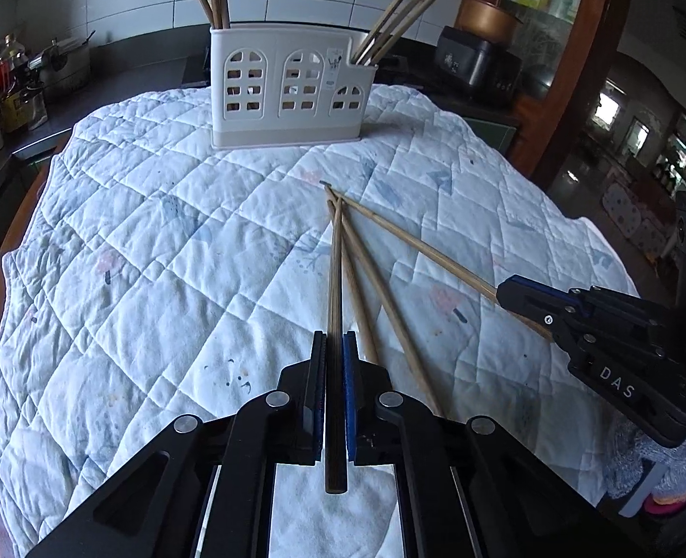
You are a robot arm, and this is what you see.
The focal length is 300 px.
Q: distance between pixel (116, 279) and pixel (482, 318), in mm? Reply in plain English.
Straight-line distance, pixel (116, 279) to pixel (482, 318): 287 mm.

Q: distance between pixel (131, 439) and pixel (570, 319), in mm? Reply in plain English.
Straight-line distance, pixel (131, 439) to pixel (570, 319): 246 mm.

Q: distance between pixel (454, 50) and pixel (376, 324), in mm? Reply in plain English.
Straight-line distance, pixel (454, 50) to pixel (376, 324): 1061 mm.

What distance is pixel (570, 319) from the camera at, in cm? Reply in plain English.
The range from the camera to pixel (570, 319) is 12.1 cm.

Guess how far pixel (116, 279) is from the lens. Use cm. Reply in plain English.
Pixel (116, 279) appears at a camera distance of 17.8 cm.

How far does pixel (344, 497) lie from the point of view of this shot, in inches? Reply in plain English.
Pixel (344, 497) is at a depth of 5.1 in.

